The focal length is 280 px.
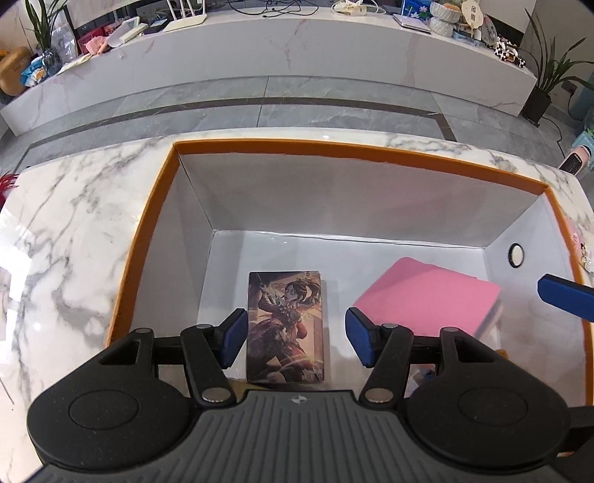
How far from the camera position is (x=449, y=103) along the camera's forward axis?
1076mm

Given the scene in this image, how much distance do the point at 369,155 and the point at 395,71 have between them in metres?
1.238

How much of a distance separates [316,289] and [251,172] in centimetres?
10.0

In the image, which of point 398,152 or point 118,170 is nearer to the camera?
point 398,152

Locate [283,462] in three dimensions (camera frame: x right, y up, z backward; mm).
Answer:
(-3, -40, -40)

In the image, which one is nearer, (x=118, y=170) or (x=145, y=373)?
(x=145, y=373)

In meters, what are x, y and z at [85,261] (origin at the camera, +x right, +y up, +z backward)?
(-0.245, -0.014, -0.250)

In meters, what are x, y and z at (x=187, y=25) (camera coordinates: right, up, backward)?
(-0.489, 0.986, -0.849)

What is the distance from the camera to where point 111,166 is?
31.6cm

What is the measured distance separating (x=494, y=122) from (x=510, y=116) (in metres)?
0.238

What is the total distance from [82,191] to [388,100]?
3.843ft

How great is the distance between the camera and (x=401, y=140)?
0.331m

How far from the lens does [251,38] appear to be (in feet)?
3.037

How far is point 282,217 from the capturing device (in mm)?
235

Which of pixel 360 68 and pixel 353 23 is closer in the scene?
pixel 353 23

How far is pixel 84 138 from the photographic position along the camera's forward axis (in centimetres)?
98.7

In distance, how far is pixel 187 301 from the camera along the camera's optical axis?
0.204 metres

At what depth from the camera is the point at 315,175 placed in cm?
18.4

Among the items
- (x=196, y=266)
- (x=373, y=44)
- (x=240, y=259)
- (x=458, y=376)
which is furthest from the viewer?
(x=373, y=44)

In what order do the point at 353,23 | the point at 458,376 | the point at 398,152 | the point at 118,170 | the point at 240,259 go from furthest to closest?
the point at 353,23
the point at 118,170
the point at 240,259
the point at 398,152
the point at 458,376

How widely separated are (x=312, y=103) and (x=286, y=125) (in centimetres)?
17.4

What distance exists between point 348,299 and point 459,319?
0.103 m

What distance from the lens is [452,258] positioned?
0.823 feet
